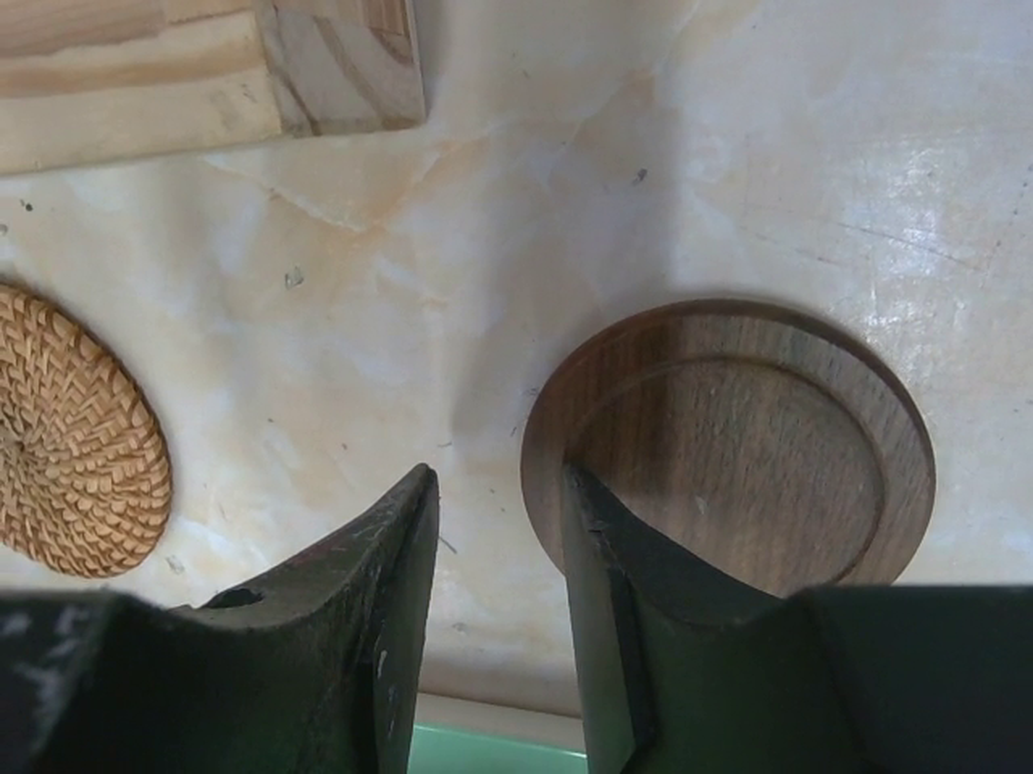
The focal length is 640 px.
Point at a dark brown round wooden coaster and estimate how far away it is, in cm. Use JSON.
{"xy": [740, 423], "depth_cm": 13.8}
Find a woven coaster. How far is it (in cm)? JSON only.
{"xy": [84, 455], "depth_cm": 19.5}
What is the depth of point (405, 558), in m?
0.101
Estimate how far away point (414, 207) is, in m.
0.140
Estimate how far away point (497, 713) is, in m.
0.194
